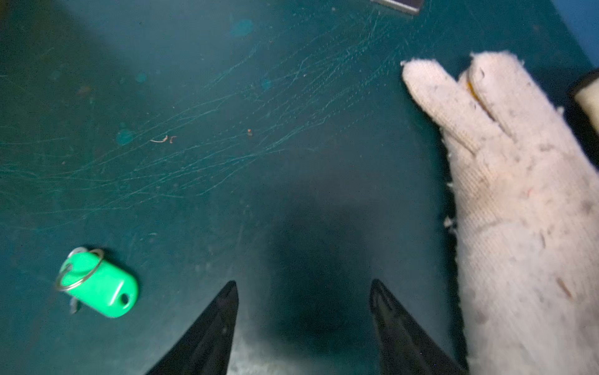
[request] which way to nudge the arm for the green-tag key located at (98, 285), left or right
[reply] left
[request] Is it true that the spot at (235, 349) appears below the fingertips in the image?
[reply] yes
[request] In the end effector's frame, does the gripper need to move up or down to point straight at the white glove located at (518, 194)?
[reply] up
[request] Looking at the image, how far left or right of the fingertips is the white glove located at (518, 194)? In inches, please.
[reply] right: 4.8 in
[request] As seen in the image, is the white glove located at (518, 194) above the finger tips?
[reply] yes
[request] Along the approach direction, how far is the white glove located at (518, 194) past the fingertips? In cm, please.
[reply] 4.0 cm
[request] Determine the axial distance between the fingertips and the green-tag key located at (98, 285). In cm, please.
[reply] 2.2 cm
